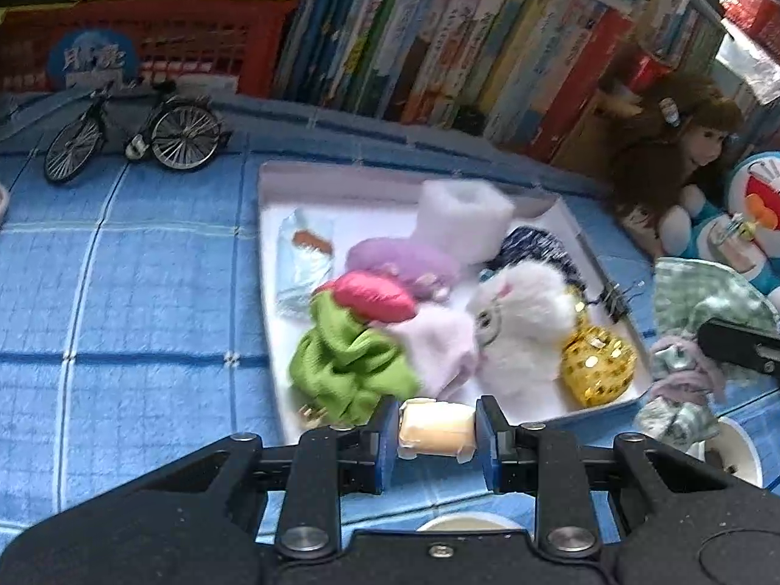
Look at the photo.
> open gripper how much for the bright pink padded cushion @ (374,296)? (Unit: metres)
0.025 metres
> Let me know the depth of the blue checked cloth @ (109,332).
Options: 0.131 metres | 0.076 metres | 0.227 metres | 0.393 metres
0.227 metres
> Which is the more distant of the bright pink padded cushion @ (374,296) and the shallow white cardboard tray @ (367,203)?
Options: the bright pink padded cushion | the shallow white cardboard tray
the shallow white cardboard tray
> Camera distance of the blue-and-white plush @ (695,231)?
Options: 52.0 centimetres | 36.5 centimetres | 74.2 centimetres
52.0 centimetres
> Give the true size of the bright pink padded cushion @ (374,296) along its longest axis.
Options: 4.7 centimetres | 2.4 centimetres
4.7 centimetres
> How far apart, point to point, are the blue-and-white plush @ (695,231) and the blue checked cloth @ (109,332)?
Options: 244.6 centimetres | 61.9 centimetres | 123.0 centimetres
61.9 centimetres
